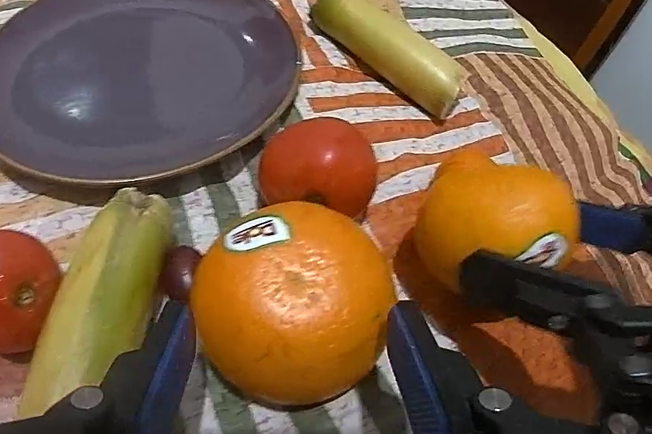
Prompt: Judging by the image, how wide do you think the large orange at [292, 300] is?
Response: 6.4 cm

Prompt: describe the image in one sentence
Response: A gripper's jaws are around an orange on a striped tablecloth, with tomatoes, long yellow-green vegetables, another orange and a dark plate nearby.

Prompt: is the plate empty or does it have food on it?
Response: The visible part of the plate is empty.

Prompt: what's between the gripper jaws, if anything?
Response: an orange with a sticker

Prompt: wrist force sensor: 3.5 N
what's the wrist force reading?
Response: The wrist force sensor reads 3.5 N.

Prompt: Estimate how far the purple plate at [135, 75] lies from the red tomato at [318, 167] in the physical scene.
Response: 12.8 cm

